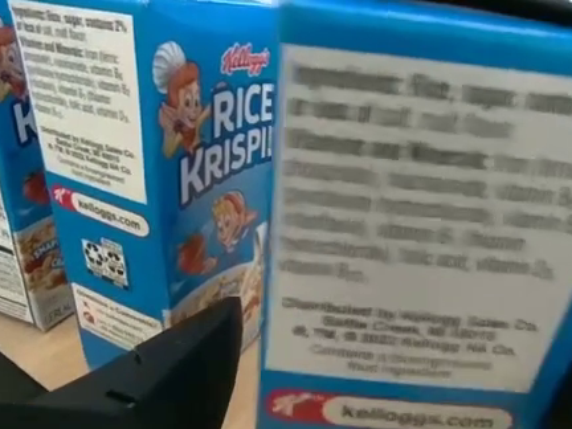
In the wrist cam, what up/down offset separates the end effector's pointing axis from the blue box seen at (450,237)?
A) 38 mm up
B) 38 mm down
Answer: A
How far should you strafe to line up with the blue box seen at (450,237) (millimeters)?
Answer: 7 mm to the right
